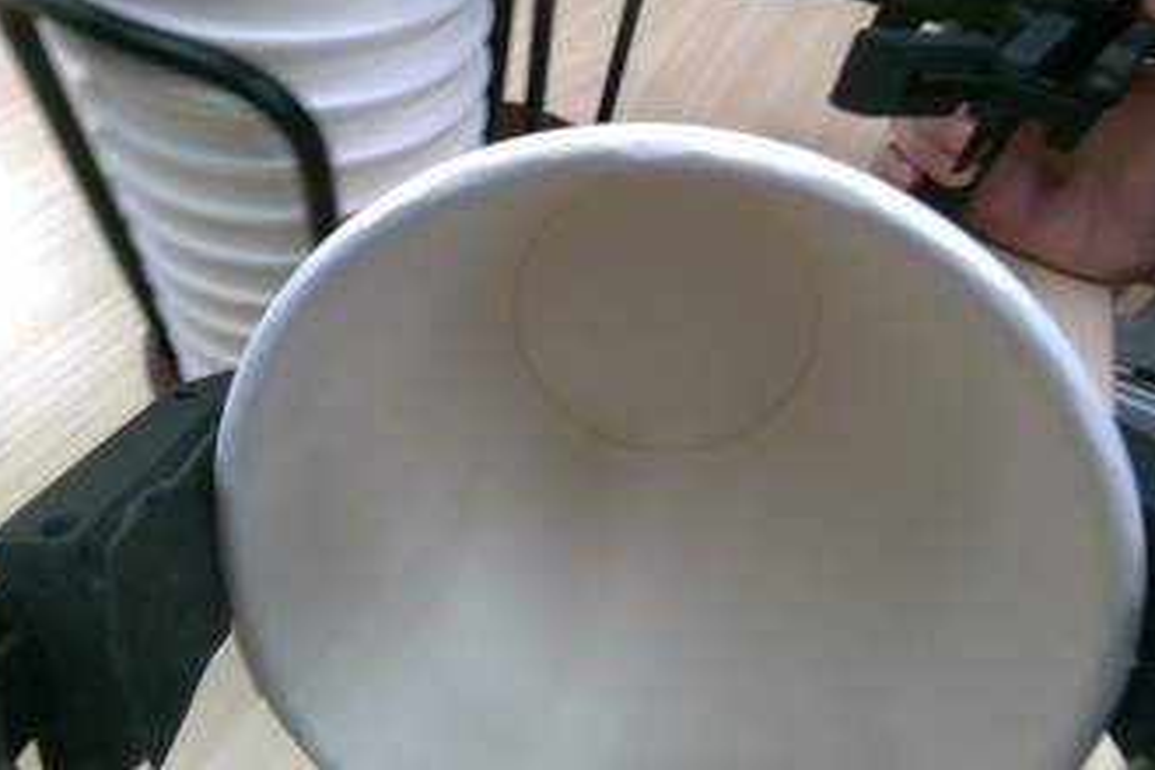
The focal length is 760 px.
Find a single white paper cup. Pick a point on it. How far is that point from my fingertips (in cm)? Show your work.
Where the fingertips would meet: pixel (593, 401), depth ≈ 11.4 cm
Single white paper cup: pixel (663, 509), depth ≈ 10.9 cm
Ahead = object depth - fingertip depth = 10.9 - 11.4 = -0.5 cm
Right of the fingertips ≈ 1.0 cm
Down from the fingertips ≈ 1.5 cm
Straight-line distance = √(ahead² + right² + down²) = √((-0.5)² + 1.0² + 1.5²) = 1.9 cm
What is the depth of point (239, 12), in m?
0.12
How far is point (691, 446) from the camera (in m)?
0.12
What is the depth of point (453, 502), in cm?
9.8
